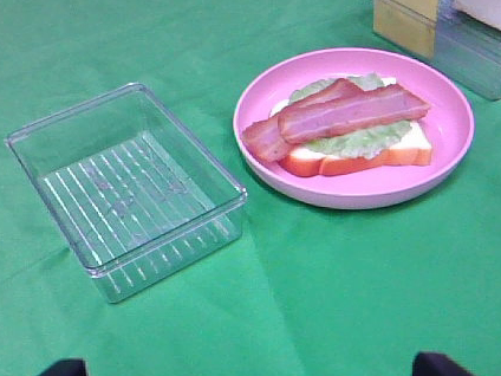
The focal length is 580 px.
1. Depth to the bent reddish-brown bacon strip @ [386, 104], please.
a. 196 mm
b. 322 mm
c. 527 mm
c.
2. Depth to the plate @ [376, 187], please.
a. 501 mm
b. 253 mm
a.
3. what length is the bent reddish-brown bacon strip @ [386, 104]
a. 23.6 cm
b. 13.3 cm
b.
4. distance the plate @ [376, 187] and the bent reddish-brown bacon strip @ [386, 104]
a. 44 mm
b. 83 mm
b.
